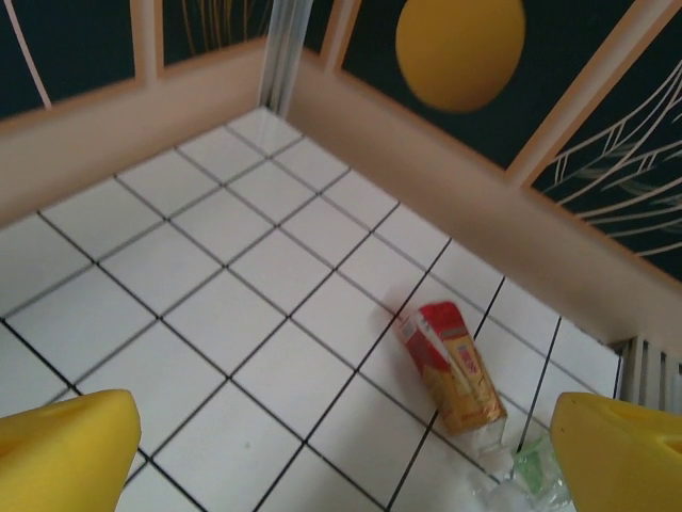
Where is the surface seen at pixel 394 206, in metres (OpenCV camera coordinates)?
(0.089, -0.083, 0.675)

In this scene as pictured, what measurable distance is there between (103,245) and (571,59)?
600 mm

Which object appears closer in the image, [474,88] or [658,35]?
[658,35]

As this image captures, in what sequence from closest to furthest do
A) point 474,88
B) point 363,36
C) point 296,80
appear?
point 474,88
point 363,36
point 296,80

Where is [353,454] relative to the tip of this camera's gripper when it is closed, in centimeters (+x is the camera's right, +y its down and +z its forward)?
(1.3, 16.2, 32.6)

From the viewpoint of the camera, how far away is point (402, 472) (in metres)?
0.424

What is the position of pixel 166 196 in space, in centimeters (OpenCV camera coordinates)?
(-22.6, -8.1, 55.1)

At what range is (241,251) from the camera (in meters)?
0.533

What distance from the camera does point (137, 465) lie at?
36.1cm

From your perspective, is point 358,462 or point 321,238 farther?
point 321,238

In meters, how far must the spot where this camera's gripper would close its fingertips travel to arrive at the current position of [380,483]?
0.370

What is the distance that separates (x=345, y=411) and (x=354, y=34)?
1.763ft

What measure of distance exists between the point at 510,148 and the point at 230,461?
0.538 meters

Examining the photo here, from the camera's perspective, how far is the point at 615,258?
2.009 ft

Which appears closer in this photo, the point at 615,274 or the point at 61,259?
the point at 61,259

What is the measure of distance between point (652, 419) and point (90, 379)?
1.434 feet

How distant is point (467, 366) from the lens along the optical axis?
446 millimetres

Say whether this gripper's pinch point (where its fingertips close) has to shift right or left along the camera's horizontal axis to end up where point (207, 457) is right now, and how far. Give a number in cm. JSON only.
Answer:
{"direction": "left", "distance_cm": 12.1}

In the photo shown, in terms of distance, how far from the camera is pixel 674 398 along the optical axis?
59.6cm

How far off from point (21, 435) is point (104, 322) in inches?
15.92

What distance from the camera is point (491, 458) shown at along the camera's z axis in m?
0.460

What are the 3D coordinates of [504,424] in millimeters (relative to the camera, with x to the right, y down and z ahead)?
(182, 182, 461)

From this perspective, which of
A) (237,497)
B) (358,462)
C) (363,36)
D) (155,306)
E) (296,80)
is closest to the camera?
(237,497)

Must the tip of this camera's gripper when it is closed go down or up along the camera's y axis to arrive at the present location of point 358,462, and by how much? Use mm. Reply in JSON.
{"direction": "down", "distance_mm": 168}

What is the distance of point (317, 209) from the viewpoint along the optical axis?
2.033 ft

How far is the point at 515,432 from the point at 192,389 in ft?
1.201

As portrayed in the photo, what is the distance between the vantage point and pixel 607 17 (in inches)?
18.52
